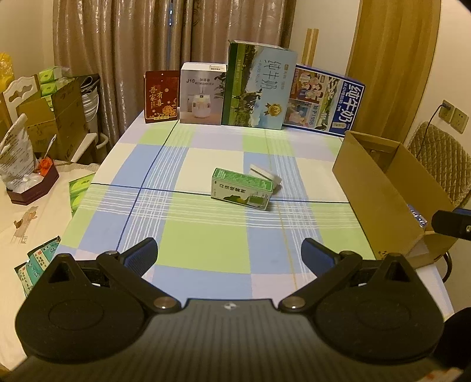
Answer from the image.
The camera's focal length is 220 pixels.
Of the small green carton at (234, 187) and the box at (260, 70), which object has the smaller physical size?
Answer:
small green carton
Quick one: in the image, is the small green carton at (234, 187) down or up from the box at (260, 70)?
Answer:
down
